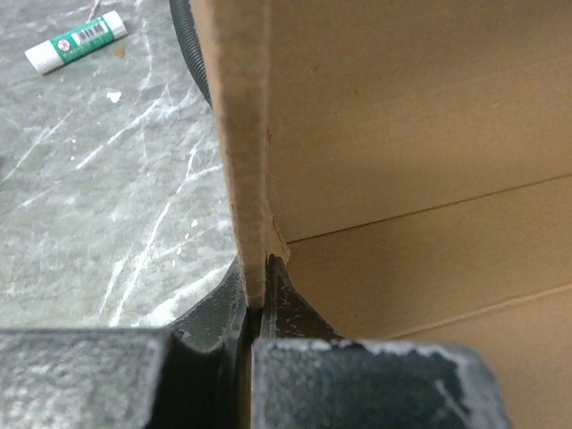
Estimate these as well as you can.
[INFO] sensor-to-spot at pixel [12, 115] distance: 30 centimeters
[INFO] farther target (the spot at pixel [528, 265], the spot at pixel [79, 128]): The spot at pixel [79, 128]
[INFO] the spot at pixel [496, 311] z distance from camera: 19 centimeters
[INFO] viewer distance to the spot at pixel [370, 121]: 15 centimeters
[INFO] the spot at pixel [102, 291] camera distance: 24 centimeters
